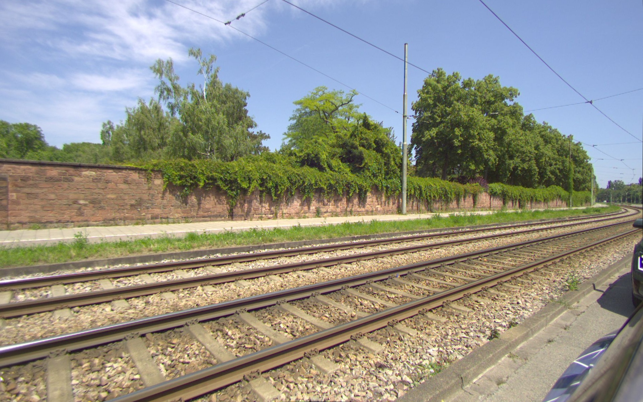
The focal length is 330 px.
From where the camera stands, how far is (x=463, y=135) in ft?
113

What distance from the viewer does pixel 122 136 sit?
2078 inches

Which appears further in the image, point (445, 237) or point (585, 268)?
point (445, 237)

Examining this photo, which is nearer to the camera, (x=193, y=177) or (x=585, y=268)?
(x=585, y=268)

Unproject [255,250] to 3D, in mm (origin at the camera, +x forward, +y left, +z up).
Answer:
(8861, 1640, -1358)

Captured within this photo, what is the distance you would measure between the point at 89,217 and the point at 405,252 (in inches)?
417

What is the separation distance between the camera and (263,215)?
626 inches

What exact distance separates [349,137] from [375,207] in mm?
4743

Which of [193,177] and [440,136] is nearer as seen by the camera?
[193,177]

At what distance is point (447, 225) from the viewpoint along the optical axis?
50.5 feet

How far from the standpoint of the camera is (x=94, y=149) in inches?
2883

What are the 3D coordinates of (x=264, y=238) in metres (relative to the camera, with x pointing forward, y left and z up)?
(9.44, 1.50, -1.12)

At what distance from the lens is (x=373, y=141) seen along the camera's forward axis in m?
22.4

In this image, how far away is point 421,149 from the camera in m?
45.6

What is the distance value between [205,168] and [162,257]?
6915 mm

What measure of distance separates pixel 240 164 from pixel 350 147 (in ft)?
26.8

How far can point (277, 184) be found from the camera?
16.2 meters

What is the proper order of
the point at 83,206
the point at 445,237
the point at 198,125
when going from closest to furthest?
the point at 83,206
the point at 445,237
the point at 198,125

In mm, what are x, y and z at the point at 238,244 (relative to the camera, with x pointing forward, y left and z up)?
(8828, 2080, -1216)

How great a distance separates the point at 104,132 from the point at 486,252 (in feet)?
282

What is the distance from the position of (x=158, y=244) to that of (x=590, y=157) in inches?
3755

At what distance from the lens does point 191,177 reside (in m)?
13.5

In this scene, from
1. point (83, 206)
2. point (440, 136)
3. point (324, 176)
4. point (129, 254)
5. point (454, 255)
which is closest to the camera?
point (129, 254)
